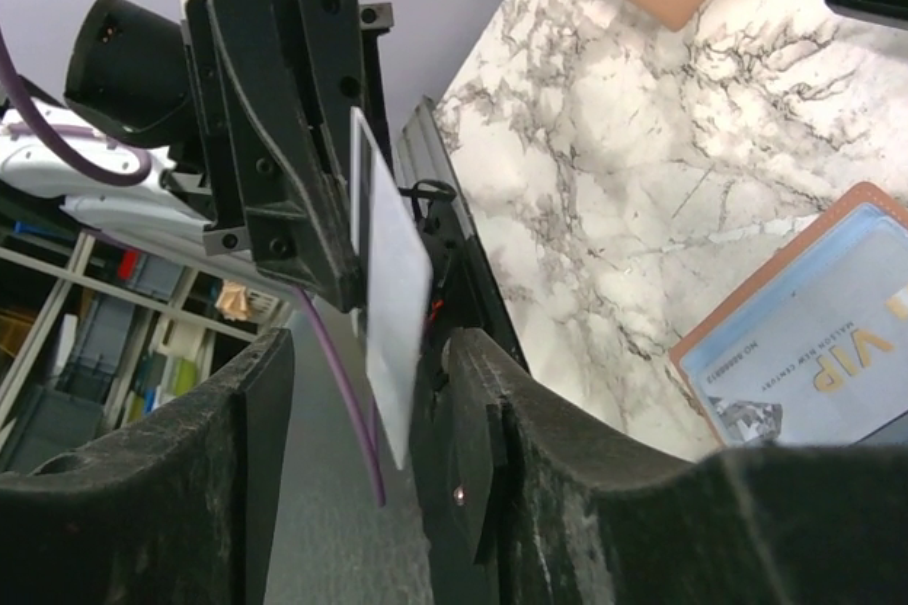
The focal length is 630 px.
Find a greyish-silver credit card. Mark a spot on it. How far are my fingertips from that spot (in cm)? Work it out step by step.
Where the fingertips would meet: at (372, 338), depth ≈ 14.9 cm
Greyish-silver credit card: at (875, 336), depth ≈ 20.3 cm
Ahead = object depth - fingertip depth = 20.3 - 14.9 = 5.4 cm
Right of the fingertips ≈ 16.1 cm
Down from the fingertips ≈ 0.7 cm
Straight-line distance = √(ahead² + right² + down²) = √(5.4² + 16.1² + 0.7²) = 17.0 cm
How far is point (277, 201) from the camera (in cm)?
23.2
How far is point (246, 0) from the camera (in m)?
0.218
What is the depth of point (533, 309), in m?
0.400
